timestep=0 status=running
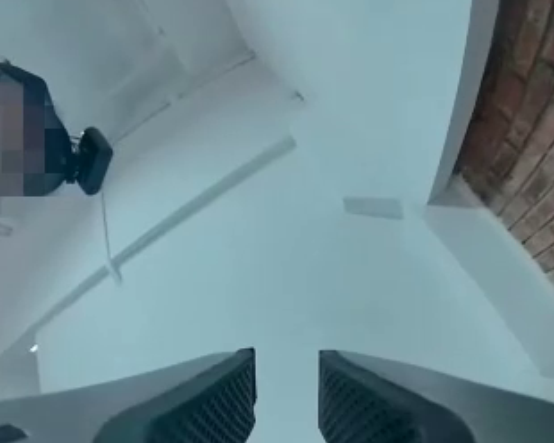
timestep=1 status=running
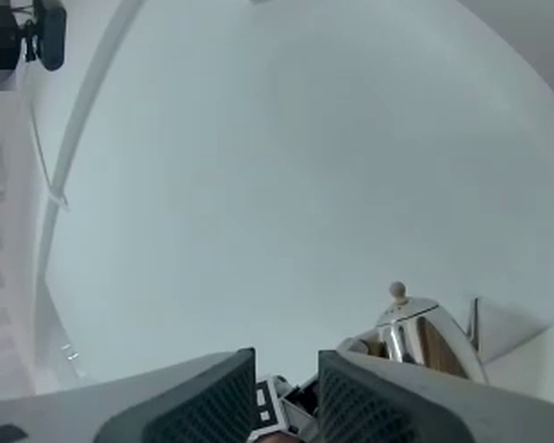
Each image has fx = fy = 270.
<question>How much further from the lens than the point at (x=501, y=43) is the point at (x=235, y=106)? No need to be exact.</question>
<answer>1 ft</answer>
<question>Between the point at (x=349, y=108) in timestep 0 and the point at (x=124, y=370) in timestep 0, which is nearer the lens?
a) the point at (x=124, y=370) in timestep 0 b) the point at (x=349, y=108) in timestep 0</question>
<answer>b</answer>
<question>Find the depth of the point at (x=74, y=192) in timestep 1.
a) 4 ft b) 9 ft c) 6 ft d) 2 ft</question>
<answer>a</answer>
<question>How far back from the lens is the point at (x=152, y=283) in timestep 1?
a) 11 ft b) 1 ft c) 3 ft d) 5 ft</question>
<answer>c</answer>
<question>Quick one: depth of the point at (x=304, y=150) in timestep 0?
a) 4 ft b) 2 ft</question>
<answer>a</answer>
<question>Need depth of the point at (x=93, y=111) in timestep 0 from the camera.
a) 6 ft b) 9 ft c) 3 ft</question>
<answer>a</answer>
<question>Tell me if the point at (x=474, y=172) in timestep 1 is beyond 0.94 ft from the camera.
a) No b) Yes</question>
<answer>b</answer>
